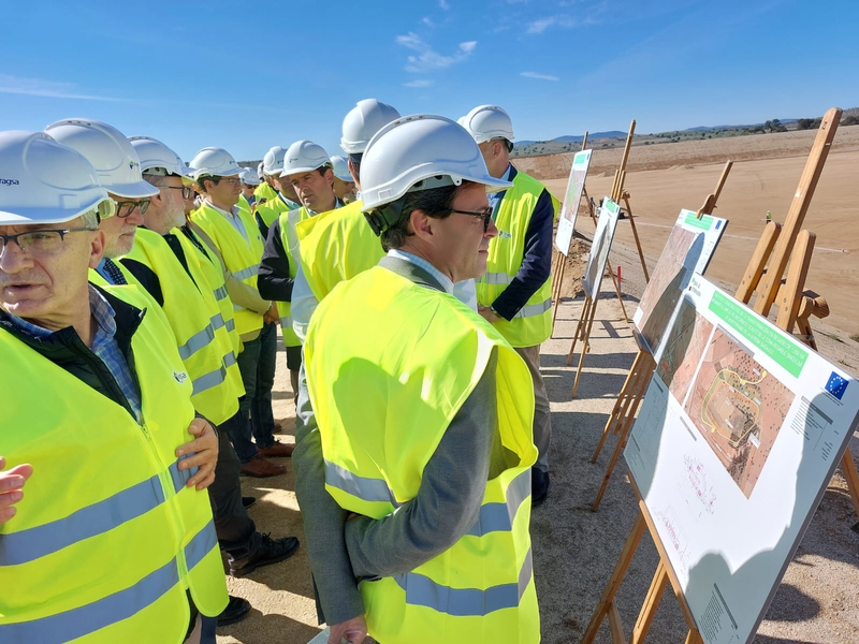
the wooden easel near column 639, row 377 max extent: 170 centimeters
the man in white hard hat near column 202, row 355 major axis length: 169 centimeters
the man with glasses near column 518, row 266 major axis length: 170 centimeters
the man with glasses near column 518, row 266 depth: 257 centimeters
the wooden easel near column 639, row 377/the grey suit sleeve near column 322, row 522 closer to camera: the grey suit sleeve
